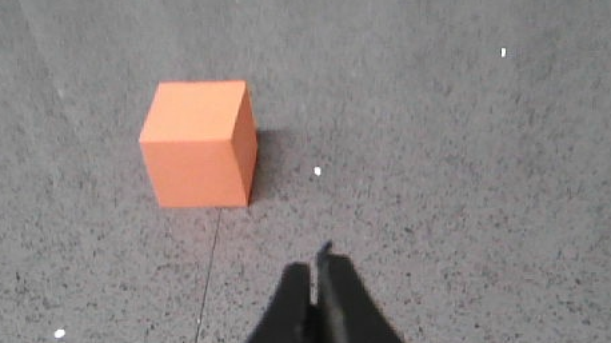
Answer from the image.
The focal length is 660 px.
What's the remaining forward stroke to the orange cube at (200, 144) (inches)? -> 10.9 in
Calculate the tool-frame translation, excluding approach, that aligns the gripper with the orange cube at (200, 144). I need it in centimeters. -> Left 7.0 cm; down 8.1 cm
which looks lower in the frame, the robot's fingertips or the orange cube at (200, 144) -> The robot's fingertips
